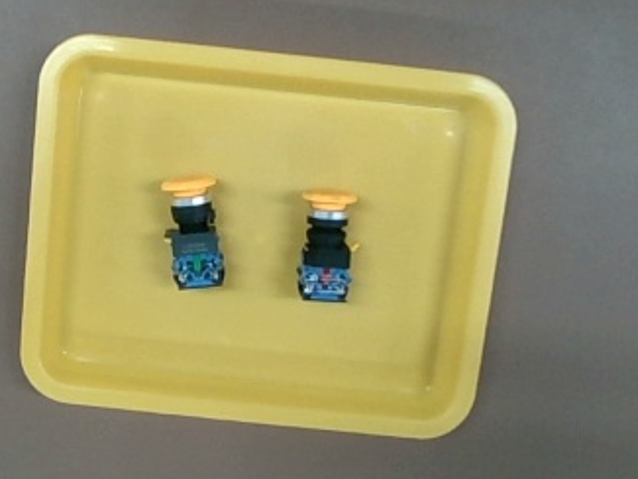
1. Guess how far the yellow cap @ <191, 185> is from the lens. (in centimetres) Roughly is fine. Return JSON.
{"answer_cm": 54}
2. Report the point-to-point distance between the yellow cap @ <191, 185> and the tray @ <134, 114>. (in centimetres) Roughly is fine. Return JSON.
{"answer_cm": 7}
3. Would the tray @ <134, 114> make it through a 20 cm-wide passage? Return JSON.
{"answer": false}
